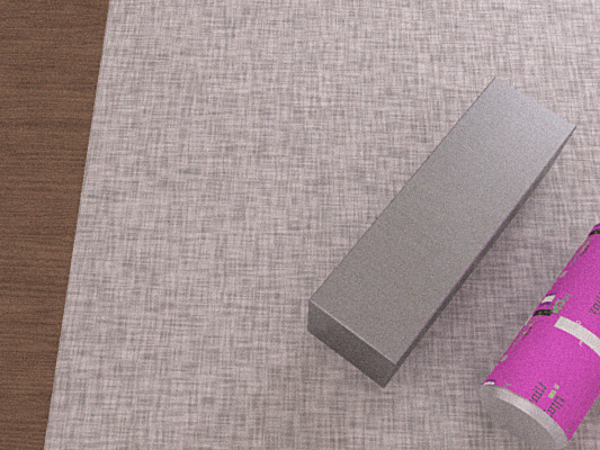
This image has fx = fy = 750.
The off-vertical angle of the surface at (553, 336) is 62°.
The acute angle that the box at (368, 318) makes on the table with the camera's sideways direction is 52°.
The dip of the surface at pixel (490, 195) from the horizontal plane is 0°.
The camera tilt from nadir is 25°.
